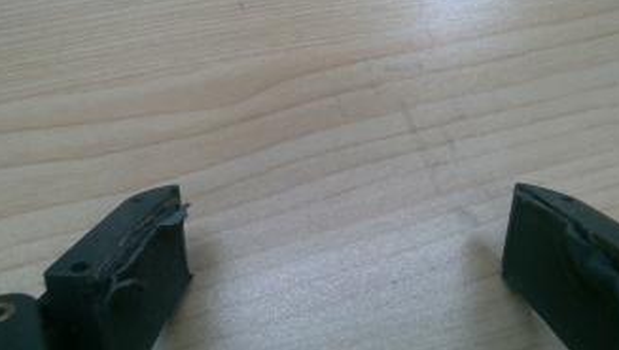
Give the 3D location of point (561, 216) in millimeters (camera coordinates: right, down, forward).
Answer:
(46, 8, 76)

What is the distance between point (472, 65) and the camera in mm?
139

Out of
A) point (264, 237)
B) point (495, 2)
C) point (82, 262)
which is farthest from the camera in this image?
point (495, 2)

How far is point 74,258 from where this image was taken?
0.06m

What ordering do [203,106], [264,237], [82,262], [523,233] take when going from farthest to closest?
[203,106] → [264,237] → [523,233] → [82,262]

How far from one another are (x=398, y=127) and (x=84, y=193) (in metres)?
0.09

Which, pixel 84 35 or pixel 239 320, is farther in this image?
pixel 84 35

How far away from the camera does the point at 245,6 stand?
152 mm

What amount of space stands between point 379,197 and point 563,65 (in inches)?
3.24

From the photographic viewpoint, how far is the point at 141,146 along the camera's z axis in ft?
0.40

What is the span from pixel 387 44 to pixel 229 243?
87mm

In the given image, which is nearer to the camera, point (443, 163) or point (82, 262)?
point (82, 262)

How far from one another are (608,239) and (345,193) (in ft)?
0.20

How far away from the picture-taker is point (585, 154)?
12.2 cm

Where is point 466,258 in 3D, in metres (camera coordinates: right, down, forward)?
(0.040, 0.022, 0.106)

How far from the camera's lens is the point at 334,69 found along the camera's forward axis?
138 mm

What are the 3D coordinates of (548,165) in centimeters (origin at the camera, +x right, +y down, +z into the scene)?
(6.9, -0.3, 12.0)

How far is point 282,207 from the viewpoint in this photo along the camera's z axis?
0.11m

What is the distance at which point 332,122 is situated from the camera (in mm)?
127

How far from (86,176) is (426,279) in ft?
0.32

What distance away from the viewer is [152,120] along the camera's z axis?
5.00 inches

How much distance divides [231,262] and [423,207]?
0.05 meters

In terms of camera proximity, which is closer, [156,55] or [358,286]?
[358,286]
